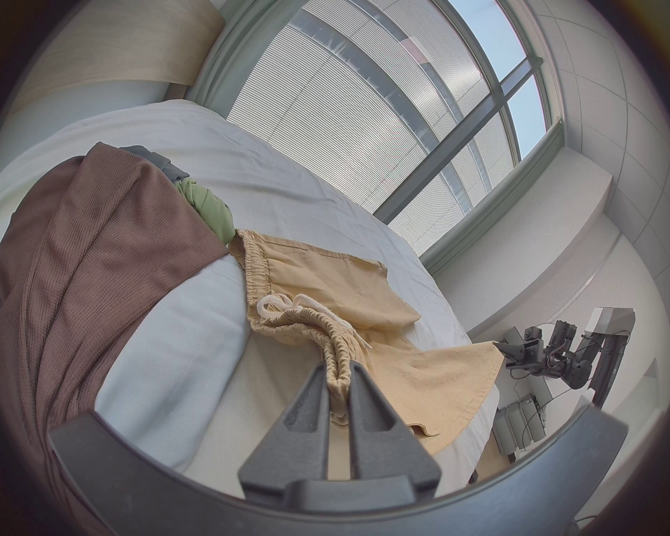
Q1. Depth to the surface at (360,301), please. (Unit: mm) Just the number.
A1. 345

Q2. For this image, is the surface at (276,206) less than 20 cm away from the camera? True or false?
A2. false

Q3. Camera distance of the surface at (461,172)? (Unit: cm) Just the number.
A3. 126.9

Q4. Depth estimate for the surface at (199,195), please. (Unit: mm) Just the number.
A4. 202

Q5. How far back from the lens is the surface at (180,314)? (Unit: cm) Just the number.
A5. 12.3

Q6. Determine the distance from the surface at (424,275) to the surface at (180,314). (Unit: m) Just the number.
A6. 1.274

